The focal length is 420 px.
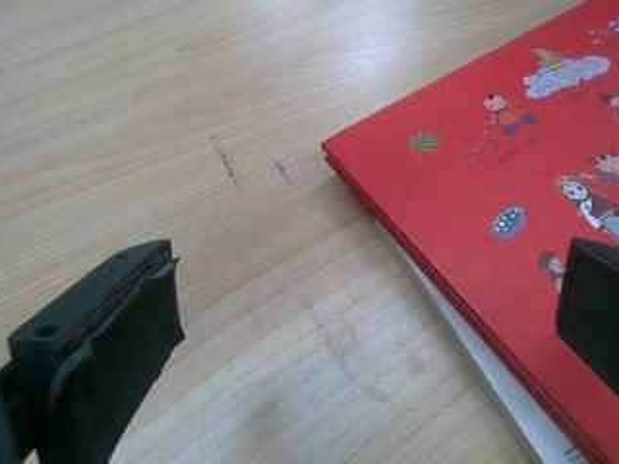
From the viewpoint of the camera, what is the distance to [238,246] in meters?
0.172

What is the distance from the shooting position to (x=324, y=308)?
0.504 ft

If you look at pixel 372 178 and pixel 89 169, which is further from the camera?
pixel 89 169

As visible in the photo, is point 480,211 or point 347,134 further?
point 347,134

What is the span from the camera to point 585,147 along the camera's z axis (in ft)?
0.496

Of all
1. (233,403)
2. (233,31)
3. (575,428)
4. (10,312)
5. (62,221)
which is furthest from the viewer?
(233,31)

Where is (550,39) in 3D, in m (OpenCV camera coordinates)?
(0.109, -0.087, 0.184)

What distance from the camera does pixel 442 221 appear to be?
0.143 m

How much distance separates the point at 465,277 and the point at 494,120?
0.232 feet

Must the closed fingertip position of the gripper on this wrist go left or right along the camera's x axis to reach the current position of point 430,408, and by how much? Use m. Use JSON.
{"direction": "right", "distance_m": 0.025}

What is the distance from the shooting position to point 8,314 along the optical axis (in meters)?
0.165

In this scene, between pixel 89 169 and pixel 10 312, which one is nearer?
pixel 10 312

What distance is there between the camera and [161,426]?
13.8cm

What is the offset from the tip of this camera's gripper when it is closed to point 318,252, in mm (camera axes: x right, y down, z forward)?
(-9, 1, 53)

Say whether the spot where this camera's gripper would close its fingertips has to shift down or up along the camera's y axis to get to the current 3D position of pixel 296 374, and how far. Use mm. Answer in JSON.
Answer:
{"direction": "down", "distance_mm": 41}

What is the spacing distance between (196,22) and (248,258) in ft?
0.580

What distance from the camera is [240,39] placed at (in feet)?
0.818

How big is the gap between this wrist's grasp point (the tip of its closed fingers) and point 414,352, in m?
0.050

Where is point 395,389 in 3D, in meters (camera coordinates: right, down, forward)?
(0.028, 0.051, 0.136)

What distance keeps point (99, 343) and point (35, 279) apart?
0.135 meters

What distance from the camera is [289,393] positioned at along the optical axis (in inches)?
5.48

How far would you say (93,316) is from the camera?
6.5cm

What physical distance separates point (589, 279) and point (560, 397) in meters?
0.045

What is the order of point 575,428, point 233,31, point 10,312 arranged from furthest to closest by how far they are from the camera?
point 233,31, point 10,312, point 575,428

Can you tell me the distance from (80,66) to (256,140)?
0.129m

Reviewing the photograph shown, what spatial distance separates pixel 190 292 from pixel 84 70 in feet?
0.548

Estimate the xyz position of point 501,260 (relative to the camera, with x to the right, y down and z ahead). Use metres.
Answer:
(0.062, 0.009, 0.133)
